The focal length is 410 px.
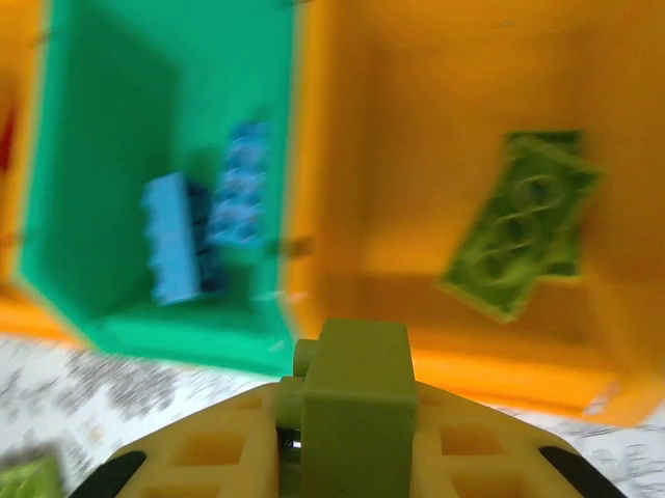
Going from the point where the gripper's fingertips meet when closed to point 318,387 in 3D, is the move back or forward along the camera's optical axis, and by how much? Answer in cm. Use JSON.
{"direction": "back", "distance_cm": 3.1}

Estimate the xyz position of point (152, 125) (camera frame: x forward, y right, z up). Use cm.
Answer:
(22.6, -10.3, 7.0)

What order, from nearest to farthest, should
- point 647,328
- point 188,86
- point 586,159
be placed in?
point 647,328
point 586,159
point 188,86

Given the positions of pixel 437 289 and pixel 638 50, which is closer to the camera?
pixel 638 50

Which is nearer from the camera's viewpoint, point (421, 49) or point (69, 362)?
point (421, 49)

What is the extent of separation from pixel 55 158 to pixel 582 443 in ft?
0.85

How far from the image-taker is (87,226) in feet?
0.62

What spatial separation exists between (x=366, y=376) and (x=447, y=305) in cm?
13.4

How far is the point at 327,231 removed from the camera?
0.466ft

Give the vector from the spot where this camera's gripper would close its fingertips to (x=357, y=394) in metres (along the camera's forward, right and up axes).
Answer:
(-0.032, 0.002, 0.014)

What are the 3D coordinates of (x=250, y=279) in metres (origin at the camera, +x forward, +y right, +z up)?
(0.215, -0.045, -0.016)

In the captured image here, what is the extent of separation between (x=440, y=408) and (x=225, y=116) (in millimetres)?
207

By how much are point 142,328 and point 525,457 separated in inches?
6.88

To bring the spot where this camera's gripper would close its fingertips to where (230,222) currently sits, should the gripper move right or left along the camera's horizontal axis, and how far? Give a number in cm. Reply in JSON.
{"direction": "left", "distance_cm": 5.4}

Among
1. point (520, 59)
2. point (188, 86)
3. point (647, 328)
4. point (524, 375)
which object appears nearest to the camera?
point (647, 328)

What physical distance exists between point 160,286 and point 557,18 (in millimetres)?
222

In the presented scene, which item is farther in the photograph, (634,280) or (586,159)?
(586,159)

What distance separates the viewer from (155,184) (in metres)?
0.21

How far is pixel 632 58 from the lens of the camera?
0.447 feet

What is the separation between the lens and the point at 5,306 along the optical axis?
8.55 inches

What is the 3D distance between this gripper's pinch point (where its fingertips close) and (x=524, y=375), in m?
0.08

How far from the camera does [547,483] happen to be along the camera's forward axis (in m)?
0.05

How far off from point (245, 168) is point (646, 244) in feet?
0.55

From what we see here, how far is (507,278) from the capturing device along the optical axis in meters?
0.16

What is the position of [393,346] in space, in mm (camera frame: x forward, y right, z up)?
(76, 11, -18)

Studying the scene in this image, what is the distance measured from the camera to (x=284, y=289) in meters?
0.13

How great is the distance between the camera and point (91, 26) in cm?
18.7
